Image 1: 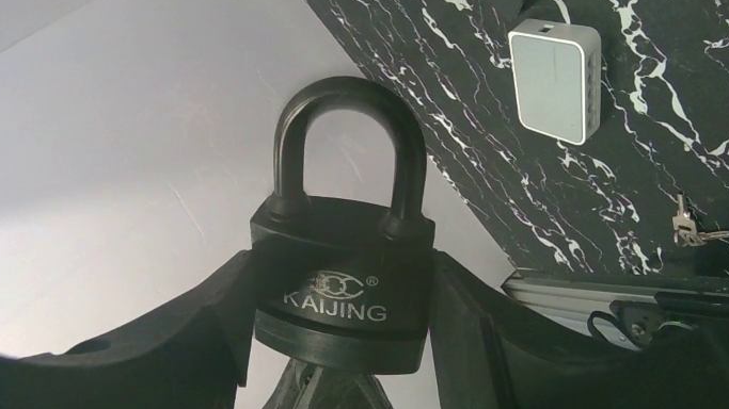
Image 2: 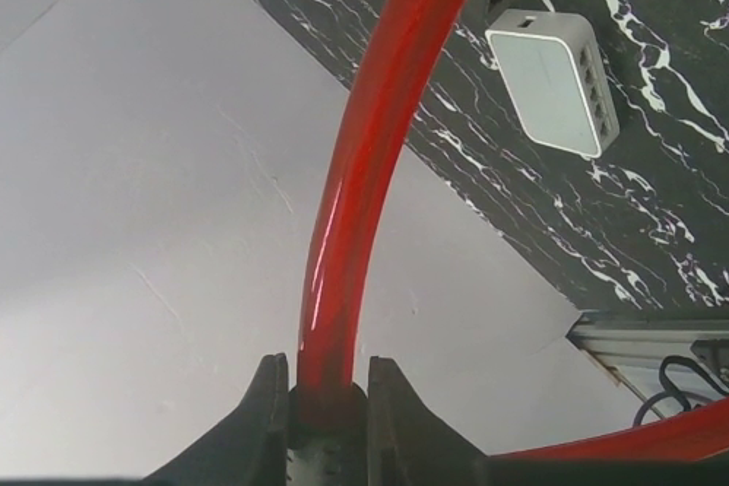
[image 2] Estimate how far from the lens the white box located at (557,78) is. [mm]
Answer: approx. 410 mm
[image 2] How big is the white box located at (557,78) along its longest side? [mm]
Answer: approx. 110 mm
